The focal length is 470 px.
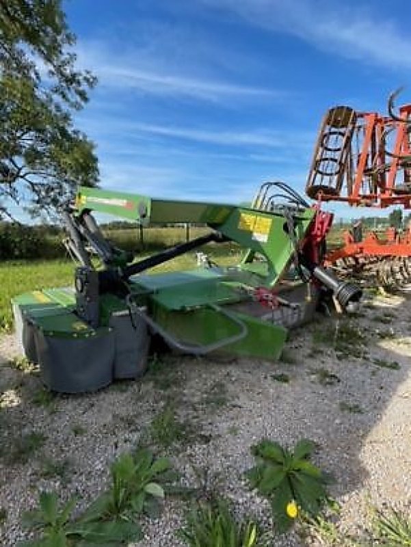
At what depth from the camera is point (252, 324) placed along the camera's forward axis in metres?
3.59

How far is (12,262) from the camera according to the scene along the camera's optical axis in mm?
16562

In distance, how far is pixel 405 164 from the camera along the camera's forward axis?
629cm

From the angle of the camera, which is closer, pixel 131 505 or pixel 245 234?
pixel 131 505

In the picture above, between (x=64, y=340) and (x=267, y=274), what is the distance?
2.26 metres

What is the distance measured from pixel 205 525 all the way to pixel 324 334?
10.2 ft

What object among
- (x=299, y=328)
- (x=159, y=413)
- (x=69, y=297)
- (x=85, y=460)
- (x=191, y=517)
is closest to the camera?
(x=191, y=517)

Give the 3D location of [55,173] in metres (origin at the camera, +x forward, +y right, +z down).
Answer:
(16.80, -5.35, -3.58)

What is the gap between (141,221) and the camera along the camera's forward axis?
332 cm

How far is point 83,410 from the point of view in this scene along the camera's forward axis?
3.16 meters

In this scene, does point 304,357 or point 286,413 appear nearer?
point 286,413

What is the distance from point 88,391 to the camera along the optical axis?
3314mm

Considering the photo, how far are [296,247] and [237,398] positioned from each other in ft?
4.55

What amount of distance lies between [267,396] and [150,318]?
1042mm

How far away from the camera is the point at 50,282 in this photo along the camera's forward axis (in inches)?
351

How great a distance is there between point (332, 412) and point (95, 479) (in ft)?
5.41

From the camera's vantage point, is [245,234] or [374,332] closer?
[245,234]

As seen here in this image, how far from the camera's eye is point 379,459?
269 cm

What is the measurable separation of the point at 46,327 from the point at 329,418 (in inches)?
79.5

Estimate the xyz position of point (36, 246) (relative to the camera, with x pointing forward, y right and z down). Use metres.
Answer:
(18.56, -6.67, -1.07)

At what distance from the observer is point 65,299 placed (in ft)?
12.9

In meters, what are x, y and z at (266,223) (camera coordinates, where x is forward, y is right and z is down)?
(3.96, 0.51, -0.42)

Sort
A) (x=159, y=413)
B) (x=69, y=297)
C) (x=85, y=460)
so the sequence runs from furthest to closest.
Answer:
(x=69, y=297) > (x=159, y=413) > (x=85, y=460)
